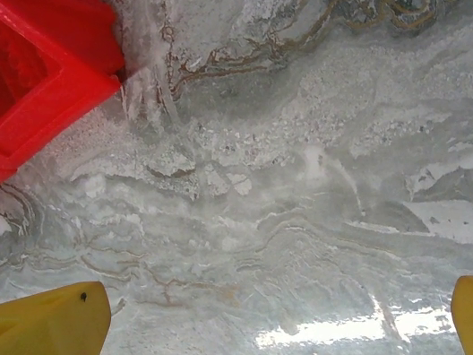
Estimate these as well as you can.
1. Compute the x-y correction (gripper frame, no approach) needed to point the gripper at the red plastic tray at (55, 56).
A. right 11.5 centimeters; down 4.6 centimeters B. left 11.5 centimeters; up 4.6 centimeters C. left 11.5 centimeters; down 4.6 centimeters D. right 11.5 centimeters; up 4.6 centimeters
B
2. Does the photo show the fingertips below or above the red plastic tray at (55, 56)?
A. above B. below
B
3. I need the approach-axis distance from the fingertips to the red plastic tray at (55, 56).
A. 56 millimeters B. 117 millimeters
B
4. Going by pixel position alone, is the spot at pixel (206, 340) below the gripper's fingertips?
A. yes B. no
A
